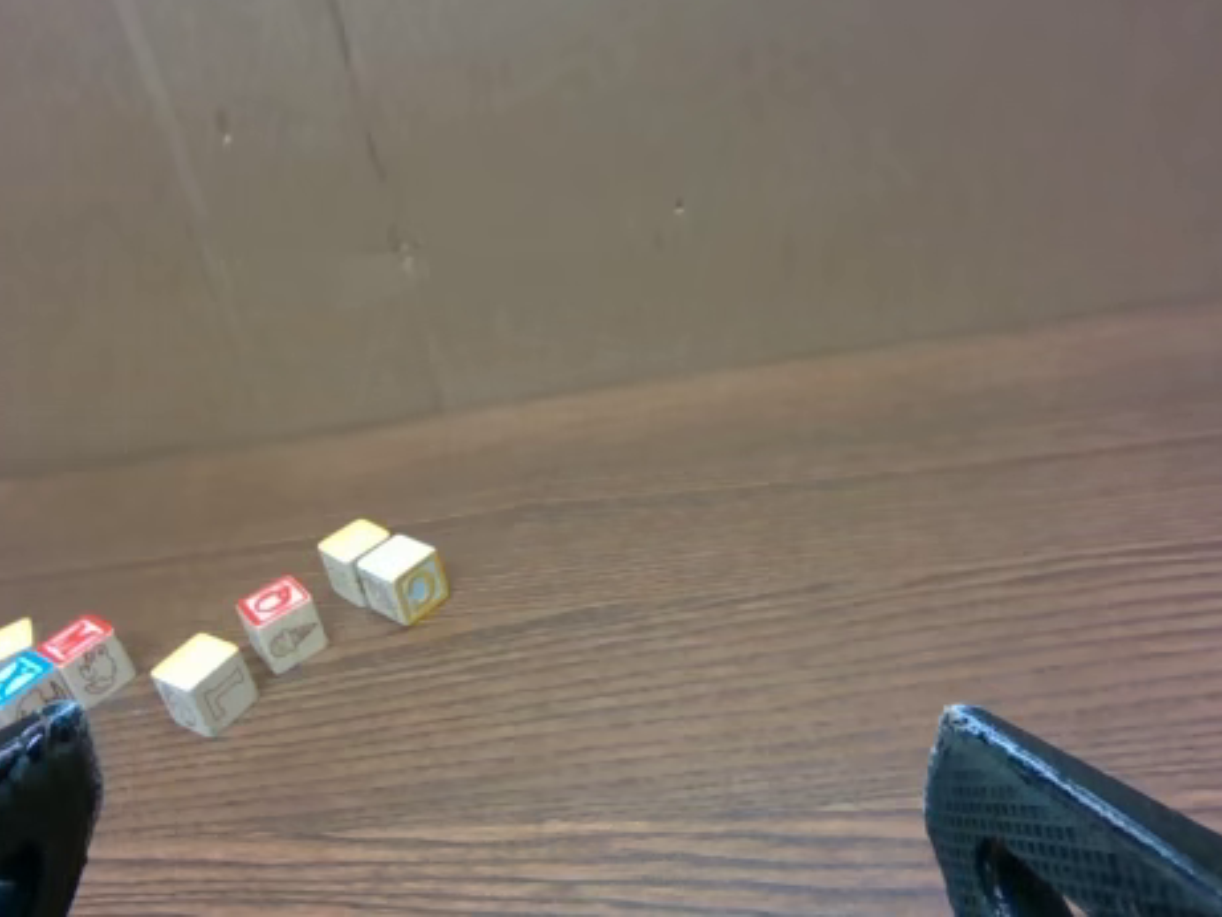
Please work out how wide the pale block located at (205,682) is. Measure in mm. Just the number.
40

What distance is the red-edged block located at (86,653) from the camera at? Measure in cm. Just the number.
41.7

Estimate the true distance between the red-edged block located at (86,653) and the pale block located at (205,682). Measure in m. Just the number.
0.083

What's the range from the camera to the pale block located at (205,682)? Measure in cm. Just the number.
37.7

